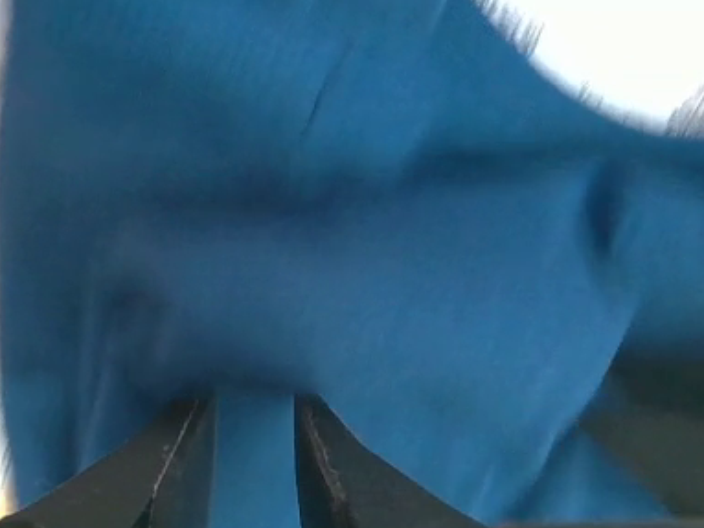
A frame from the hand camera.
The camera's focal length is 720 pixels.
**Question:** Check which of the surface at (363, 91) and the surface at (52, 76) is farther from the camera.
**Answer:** the surface at (363, 91)

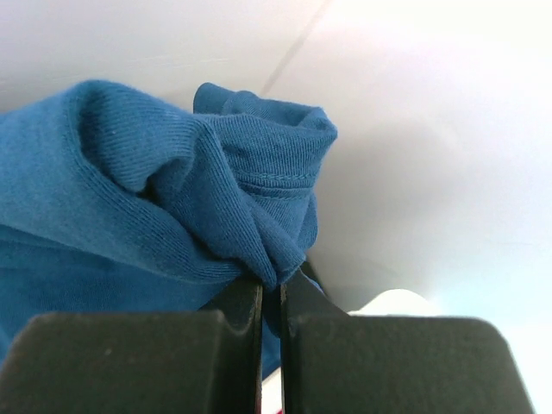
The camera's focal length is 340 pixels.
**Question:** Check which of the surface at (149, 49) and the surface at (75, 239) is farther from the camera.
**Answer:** the surface at (149, 49)

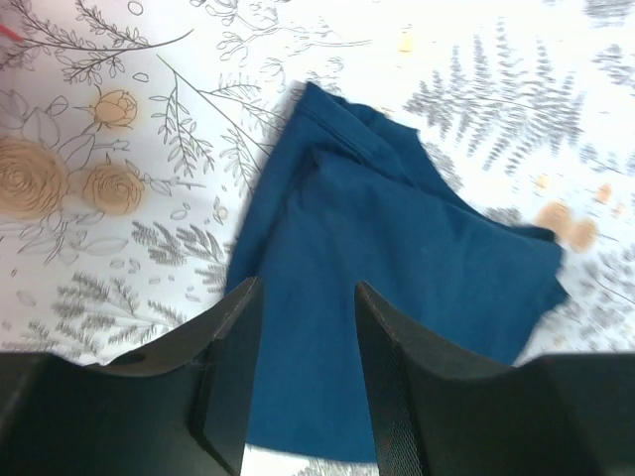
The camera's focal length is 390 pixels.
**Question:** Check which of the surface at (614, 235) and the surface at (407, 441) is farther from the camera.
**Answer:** the surface at (614, 235)

